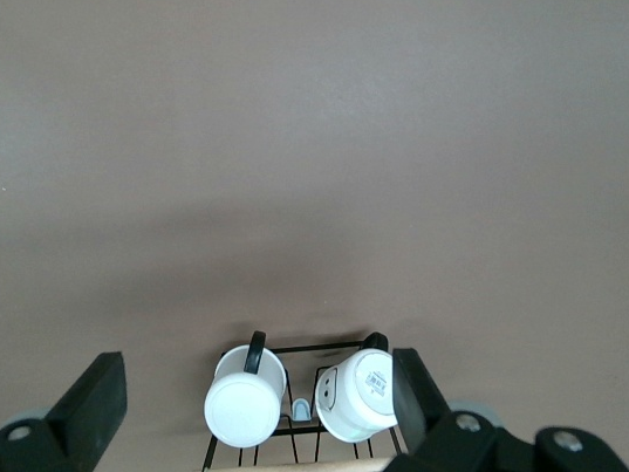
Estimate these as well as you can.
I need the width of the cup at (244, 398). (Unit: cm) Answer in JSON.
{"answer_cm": 8.2}

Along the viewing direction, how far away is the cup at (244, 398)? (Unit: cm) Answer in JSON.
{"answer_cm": 51.2}

